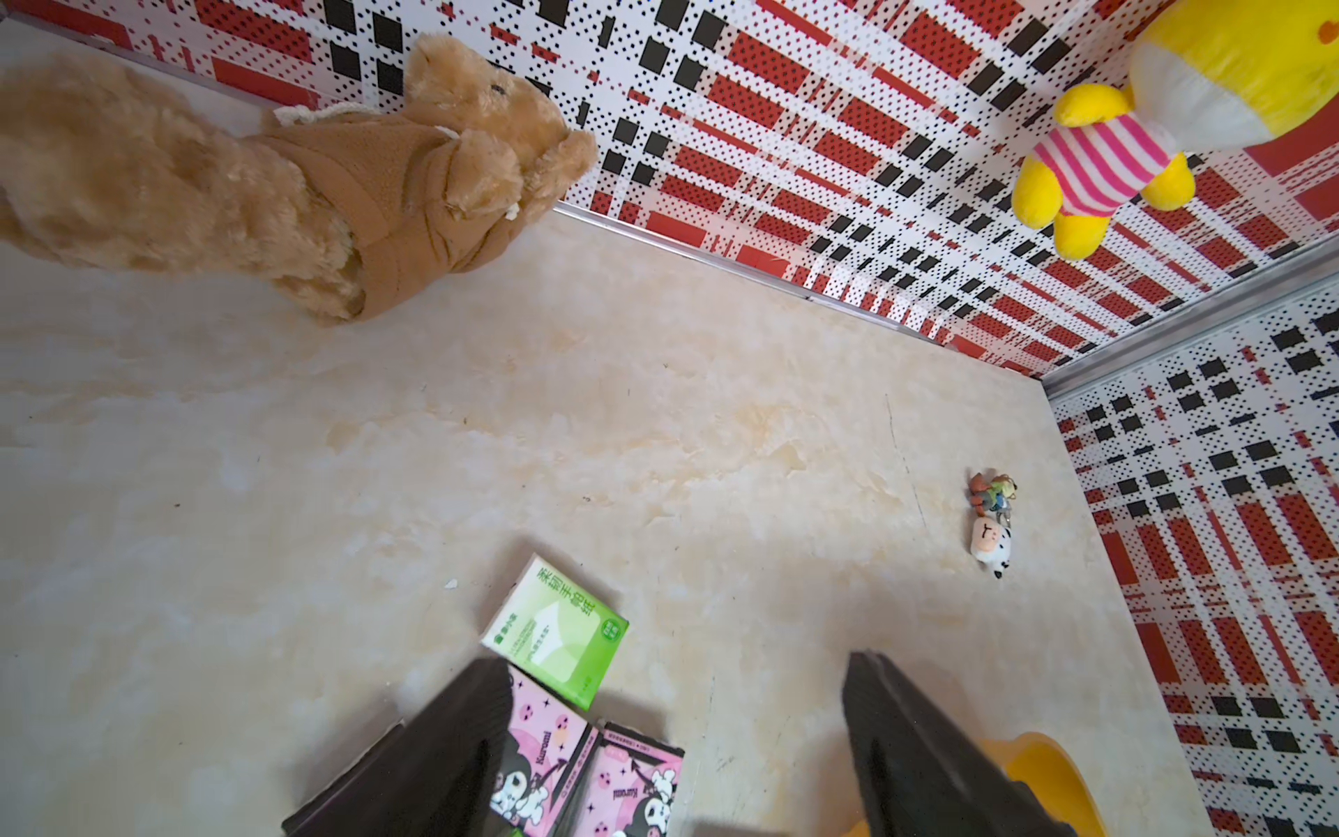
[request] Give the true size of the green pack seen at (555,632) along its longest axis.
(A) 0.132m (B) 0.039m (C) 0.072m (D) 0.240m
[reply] (C)
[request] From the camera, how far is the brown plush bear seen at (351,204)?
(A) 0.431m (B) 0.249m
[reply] (B)
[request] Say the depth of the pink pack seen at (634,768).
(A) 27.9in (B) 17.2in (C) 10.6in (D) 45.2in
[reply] (C)
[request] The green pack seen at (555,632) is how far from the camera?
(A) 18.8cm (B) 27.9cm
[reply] (B)
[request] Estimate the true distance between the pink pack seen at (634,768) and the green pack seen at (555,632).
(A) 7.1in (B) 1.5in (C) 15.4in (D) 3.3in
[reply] (D)
